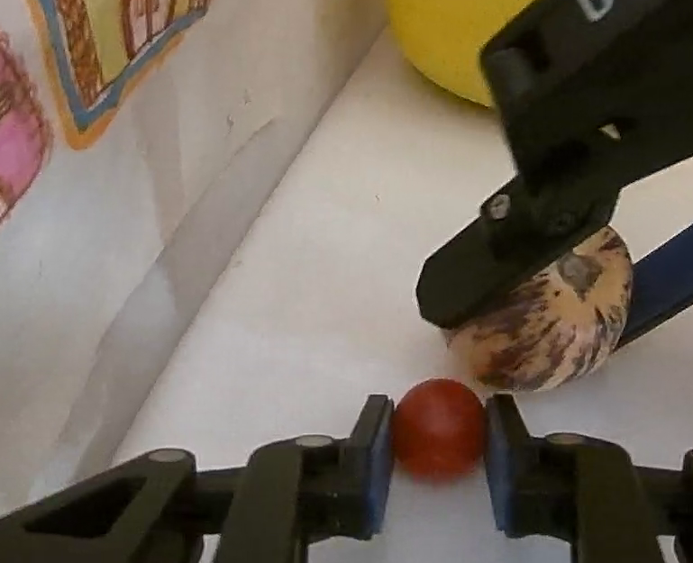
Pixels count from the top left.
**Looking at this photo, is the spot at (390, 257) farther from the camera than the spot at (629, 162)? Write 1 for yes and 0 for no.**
1

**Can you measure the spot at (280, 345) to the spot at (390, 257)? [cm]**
5.3 cm

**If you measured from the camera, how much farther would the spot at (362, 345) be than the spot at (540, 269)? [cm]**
5.4 cm

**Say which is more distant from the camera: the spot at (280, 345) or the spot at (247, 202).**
the spot at (247, 202)

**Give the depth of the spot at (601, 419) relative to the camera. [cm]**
17.0 cm

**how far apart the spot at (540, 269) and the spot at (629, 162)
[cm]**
3.4 cm

